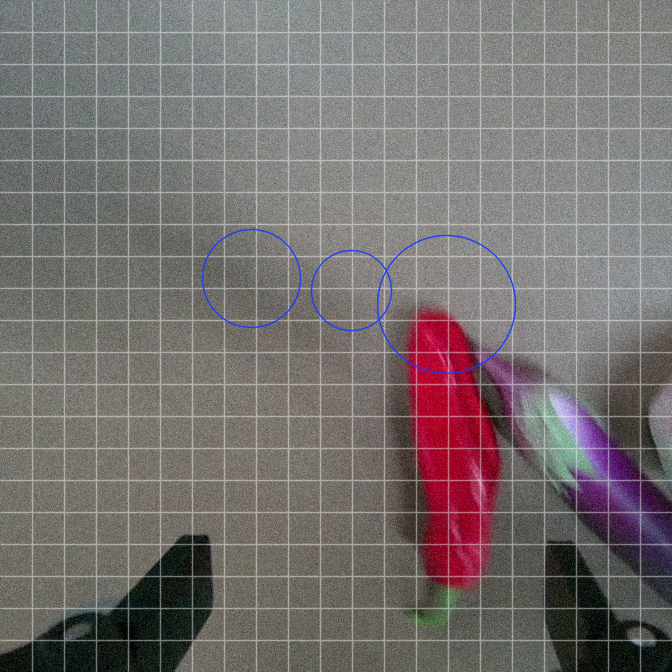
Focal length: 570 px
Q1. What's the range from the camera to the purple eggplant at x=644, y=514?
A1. 25.5 centimetres

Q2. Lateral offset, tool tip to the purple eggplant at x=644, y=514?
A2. right by 11.4 centimetres

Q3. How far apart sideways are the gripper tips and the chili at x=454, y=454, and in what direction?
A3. right by 2.8 centimetres

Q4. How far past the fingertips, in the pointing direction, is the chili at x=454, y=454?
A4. 9.2 centimetres

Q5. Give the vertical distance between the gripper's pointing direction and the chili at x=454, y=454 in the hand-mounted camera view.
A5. up by 1.1 centimetres

